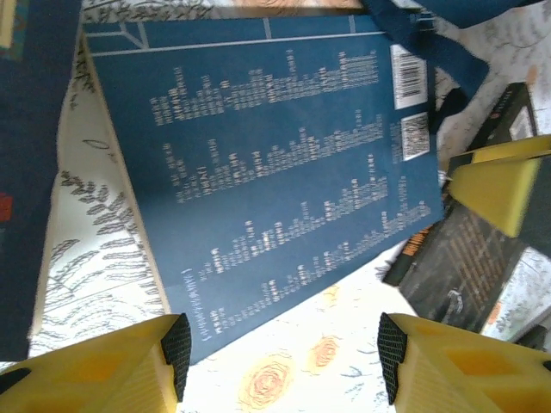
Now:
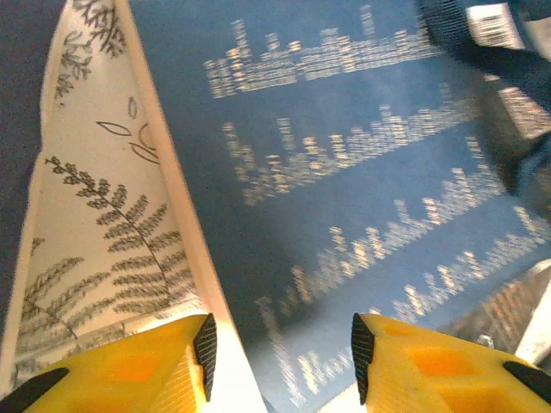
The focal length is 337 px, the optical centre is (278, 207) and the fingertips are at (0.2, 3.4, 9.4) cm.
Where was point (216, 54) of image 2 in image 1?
[159, 93]
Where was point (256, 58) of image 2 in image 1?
[192, 94]
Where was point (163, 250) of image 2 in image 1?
[139, 233]
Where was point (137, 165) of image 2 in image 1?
[114, 170]
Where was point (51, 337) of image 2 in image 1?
[58, 298]
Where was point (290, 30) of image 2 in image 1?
[221, 72]
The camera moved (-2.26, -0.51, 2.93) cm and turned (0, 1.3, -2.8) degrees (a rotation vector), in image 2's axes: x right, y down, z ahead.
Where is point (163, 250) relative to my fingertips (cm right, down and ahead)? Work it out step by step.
In image 1: (139, 233)
Lens distortion: small
With the camera's turn undone = (139, 233) rotated by (0, -1.3, 2.8) degrees = (129, 226)
Disparity in x = 129 - 163 = -34 px
Pixels from centre = 129 - 278 = -149 px
Depth = (focal length * move right - pixels from centre * move ahead) / disparity = (337 * (-2.26) - (-149) * 2.93) / (-34) = (-761.62 - (-436.57)) / (-34) = -325.05 / (-34) = 9.6 cm
Right of the camera = (x - centre x) * depth / focal length = (163 - 278) * 9.6 / 337 = -3.3 cm
Down from the camera = (y - centre y) * depth / focal length = (250 - 207) * 9.6 / 337 = 1.2 cm
From the fingertips = (right, down, depth) - fingertips = (-3.3, 1.2, 9.6) - (0.2, 3.4, 9.4) = (-3.5, -2.2, 0.2) cm
Would the fingertips close on that exact spot? no
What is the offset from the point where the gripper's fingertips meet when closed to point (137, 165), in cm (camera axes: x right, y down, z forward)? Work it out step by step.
In image 1: (114, 170)
Lens distortion: small
With the camera's turn undone = (114, 170) rotated by (0, -1.3, 2.8) degrees = (106, 161)
Disparity in x = 106 - 137 = -31 px
Pixels from centre = 106 - 278 = -172 px
Depth = (focal length * move right - pixels from centre * move ahead) / disparity = (337 * (-2.26) - (-172) * 2.93) / (-31) = (-761.62 - (-503.96)) / (-31) = -257.66 / (-31) = 8.3 cm
Right of the camera = (x - centre x) * depth / focal length = (137 - 278) * 8.3 / 337 = -3.5 cm
Down from the camera = (y - centre y) * depth / focal length = (165 - 207) * 8.3 / 337 = -1.0 cm
From the fingertips = (right, down, depth) - fingertips = (-3.5, -1.0, 8.3) - (0.2, 3.4, 9.4) = (-3.7, -4.4, -1.1) cm
Would the fingertips close on that exact spot? no
